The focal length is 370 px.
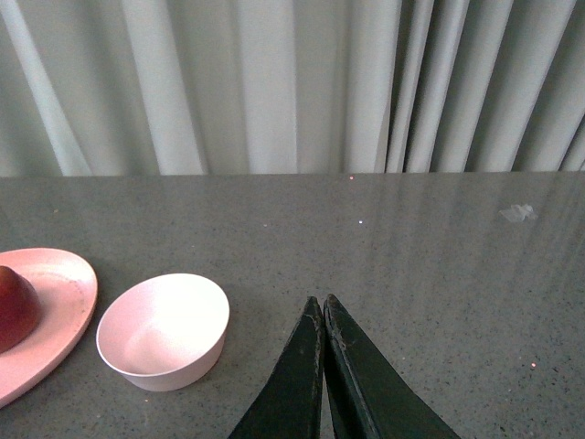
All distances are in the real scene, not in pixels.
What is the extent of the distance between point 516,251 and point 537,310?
111 millimetres

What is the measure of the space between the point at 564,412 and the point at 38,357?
477 millimetres

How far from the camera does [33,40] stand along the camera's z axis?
0.53m

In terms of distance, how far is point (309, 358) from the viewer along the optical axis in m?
0.07

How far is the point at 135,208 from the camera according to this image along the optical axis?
59.2cm

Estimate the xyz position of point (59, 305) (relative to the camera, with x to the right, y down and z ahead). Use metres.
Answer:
(-0.260, 0.092, 0.403)

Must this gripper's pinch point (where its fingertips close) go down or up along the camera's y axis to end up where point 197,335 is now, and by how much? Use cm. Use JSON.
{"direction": "down", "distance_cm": 9.1}

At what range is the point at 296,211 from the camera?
580 millimetres

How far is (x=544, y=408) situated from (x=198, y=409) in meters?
0.29

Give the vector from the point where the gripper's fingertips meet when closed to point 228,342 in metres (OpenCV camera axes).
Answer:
(-0.073, 0.097, 0.266)

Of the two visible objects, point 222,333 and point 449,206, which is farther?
point 449,206

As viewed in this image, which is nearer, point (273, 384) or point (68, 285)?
point (273, 384)

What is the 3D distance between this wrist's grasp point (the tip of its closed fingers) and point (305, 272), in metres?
0.36

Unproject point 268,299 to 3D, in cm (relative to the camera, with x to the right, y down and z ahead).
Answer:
(-2.8, 8.6, 41.6)

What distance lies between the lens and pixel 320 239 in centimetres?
51.5

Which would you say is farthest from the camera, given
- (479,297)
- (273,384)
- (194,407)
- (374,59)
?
(374,59)

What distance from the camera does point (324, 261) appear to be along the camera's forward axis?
18.63 inches

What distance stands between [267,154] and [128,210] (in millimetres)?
255

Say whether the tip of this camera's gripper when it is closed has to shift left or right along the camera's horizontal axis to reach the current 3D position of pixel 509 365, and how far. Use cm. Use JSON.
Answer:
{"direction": "right", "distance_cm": 19.8}

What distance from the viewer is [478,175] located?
69.6cm

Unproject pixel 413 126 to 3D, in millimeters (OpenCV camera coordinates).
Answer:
(215, -173, 645)

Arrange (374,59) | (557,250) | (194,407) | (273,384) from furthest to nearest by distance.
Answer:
(374,59), (557,250), (194,407), (273,384)

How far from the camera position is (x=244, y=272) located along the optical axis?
45.6cm

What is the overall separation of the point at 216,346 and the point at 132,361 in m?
0.09

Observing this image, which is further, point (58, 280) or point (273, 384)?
point (58, 280)

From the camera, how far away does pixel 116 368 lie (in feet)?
1.04

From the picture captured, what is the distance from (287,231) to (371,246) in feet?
0.40
